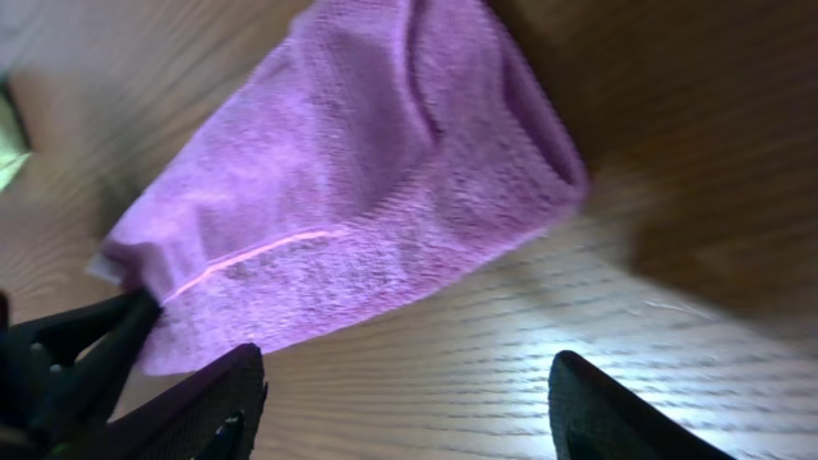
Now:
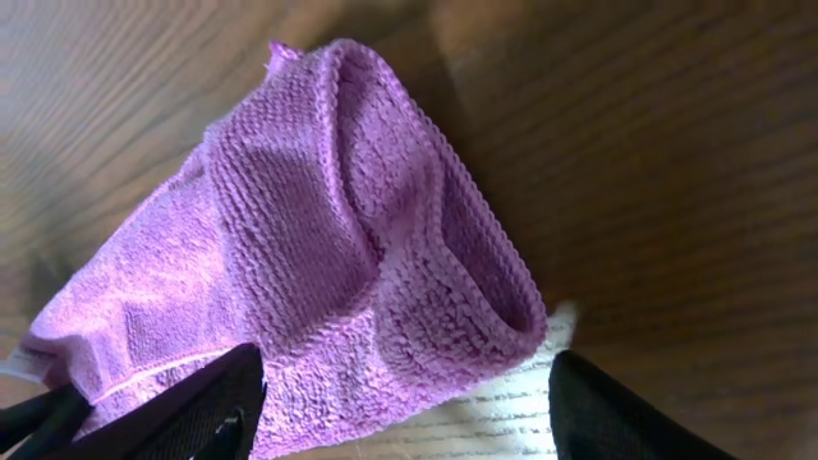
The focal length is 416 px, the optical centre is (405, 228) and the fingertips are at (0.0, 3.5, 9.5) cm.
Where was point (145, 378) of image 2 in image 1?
[215, 274]
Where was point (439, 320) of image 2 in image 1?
[496, 173]
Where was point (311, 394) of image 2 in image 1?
[372, 268]
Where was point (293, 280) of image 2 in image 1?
[366, 152]
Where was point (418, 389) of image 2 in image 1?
[475, 240]
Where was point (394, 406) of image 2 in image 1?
[451, 261]
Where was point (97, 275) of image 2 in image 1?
[179, 174]
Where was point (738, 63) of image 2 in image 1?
out of view
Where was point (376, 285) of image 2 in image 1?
[437, 157]
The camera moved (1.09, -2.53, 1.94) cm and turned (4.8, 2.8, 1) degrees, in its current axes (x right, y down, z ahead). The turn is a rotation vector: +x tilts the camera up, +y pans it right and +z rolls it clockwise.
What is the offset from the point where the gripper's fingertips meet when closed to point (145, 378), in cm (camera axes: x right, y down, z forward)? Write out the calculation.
Same point in image 1: (215, 274)
Lens distortion: small
Without the rotation = (215, 274) rotated by (-4.8, -2.8, -1) degrees = (188, 315)
Shift in y = 315 - 378 = -63 px
Pixels from centre = 315 - 228 = 87 px
Depth = (focal length · move down - pixels from centre · move ahead) / shift = (416 · (-2.53) - 87 · 1.94) / (-63) = (-1052.48 - 168.78) / (-63) = -1221.26 / (-63) = 19.4 cm
Right of the camera ≈ -12.3 cm
Down from the camera ≈ 7.1 cm
From the fingertips = (right, down, depth) - fingertips = (-12.3, 7.1, 19.4) - (0.0, 3.5, 9.5) = (-12.3, 3.6, 9.9) cm
Between the fingers? no
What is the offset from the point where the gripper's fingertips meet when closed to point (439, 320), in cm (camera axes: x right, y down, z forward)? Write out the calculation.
Same point in image 1: (496, 173)
Lens distortion: small
Without the rotation = (496, 173) rotated by (-4.8, -2.8, -1) degrees = (474, 207)
Shift in y = 207 - 320 = -113 px
Pixels from centre = 207 - 228 = -21 px
Depth = (focal length · move down - pixels from centre · move ahead) / shift = (416 · (-2.53) - (-21) · 1.94) / (-113) = (-1052.48 - (-40.74)) / (-113) = -1011.74 / (-113) = 9.0 cm
Right of the camera = (x - centre x) · depth / focal length = (439 - 405) · 9.0 / 416 = 0.7 cm
Down from the camera = (y - centre y) · depth / focal length = (320 - 228) · 9.0 / 416 = 2.0 cm
From the fingertips = (right, down, depth) - fingertips = (0.7, 2.0, 9.0) - (0.0, 3.5, 9.5) = (0.7, -1.5, -0.5) cm
Between the fingers? maybe
